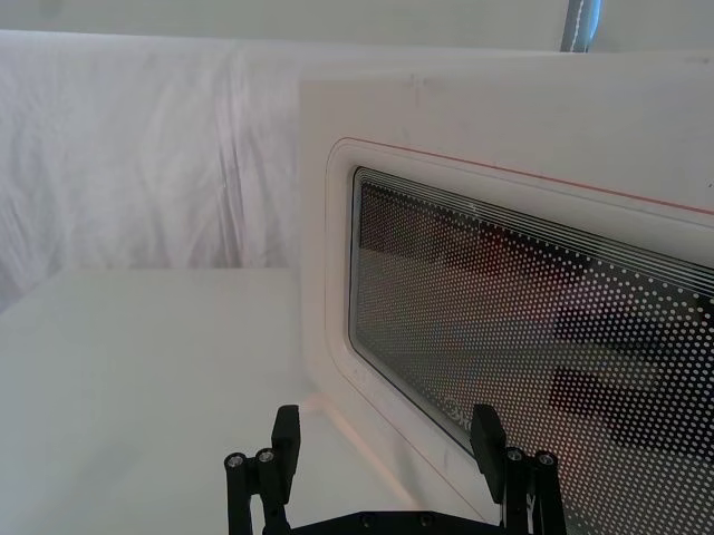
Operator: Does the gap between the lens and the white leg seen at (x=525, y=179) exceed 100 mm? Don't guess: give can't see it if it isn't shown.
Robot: can't see it
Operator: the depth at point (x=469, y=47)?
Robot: approx. 836 mm
